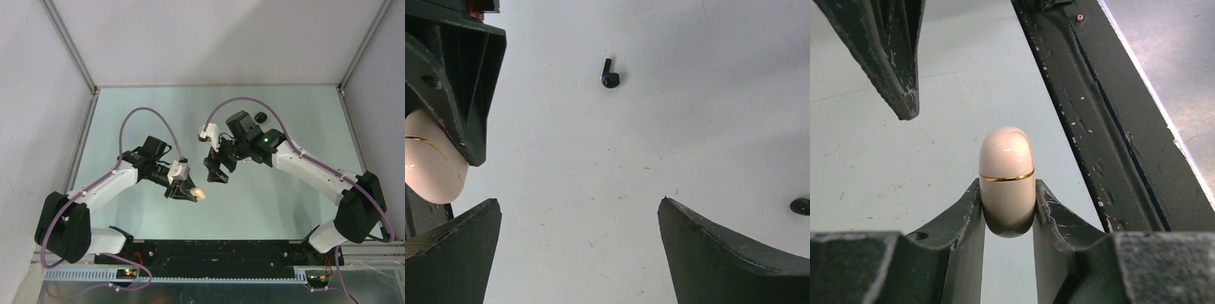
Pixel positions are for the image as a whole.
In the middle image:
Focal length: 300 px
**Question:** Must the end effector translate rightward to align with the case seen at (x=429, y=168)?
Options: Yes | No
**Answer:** No

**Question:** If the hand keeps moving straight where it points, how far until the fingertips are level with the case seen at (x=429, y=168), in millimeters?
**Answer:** 13 mm

